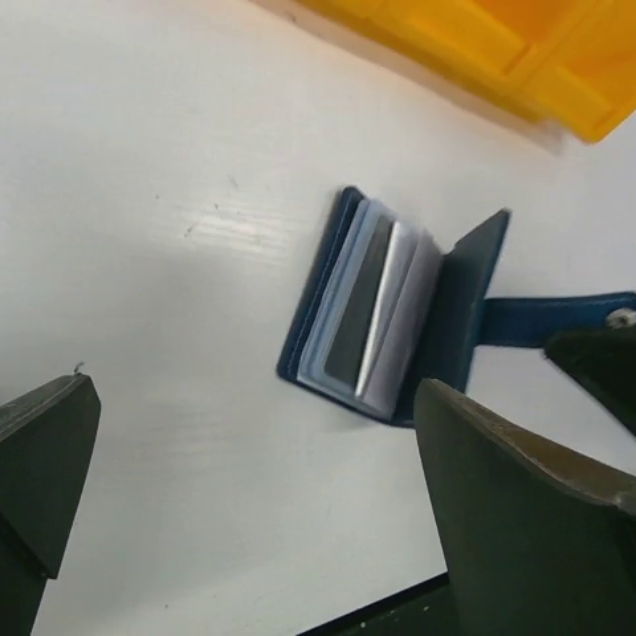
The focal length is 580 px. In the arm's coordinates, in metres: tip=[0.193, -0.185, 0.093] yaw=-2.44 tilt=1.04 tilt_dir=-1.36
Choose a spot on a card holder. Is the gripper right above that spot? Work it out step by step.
Card holder: at (382, 310)
Going straight down, the gripper lands at: (116, 364)
Gap right in the picture ≈ 0.120 m
Gap up in the picture ≈ 0.020 m
Picture right, in the arm's axes = (cos(yaw), sin(yaw)) = (cos(-2.44), sin(-2.44)) = (-0.764, -0.645)
Picture up, in the arm's axes = (-sin(yaw), cos(yaw)) = (0.645, -0.764)
Move = gap right × picture right + gap up × picture up = 0.120 × (-0.764, -0.645) + 0.020 × (0.645, -0.764) = (-0.079, -0.093) m
Goal = tip + move = (0.193, -0.185) + (-0.079, -0.093) = (0.114, -0.278) m
Distance to move = √((-0.079)² + (-0.093)²) = 0.122 m
Lined up (within 0.02 m)? 0.122 ≥ 0.02, so no
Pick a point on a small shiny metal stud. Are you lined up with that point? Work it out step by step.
Small shiny metal stud: at (624, 318)
Going straight down, the gripper lands at: (116, 364)
Gap right in the picture ≈ 0.151 m
Gap up in the picture ≈ 0.018 m
Picture right, in the arm's axes = (cos(yaw), sin(yaw)) = (cos(-2.44), sin(-2.44)) = (-0.764, -0.645)
Picture up, in the arm's axes = (-sin(yaw), cos(yaw)) = (0.645, -0.764)
Move = gap right × picture right + gap up × picture up = 0.151 × (-0.764, -0.645) + 0.018 × (0.645, -0.764) = (-0.104, -0.111) m
Goal = tip + move = (0.193, -0.185) + (-0.104, -0.111) = (0.089, -0.296) m
Distance to move = √((-0.104)² + (-0.111)²) = 0.152 m
Lined up (within 0.02 m)? 0.152 ≥ 0.02, so no
